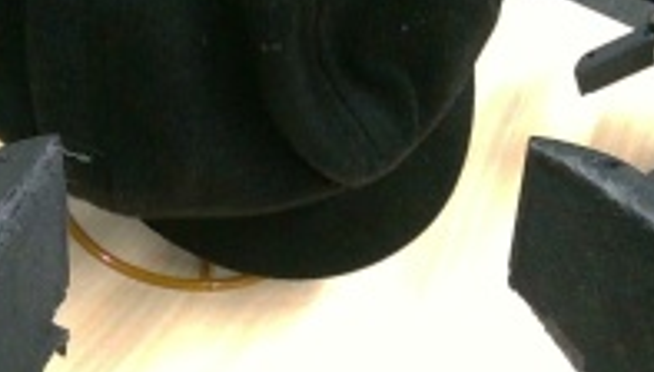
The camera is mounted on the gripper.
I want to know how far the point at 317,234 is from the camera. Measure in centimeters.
28.9
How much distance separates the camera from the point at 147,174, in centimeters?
20.0
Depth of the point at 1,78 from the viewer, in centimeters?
19.6
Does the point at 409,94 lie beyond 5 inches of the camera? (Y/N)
Y
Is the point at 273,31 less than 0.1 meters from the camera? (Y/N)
N
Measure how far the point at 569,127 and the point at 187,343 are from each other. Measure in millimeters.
273
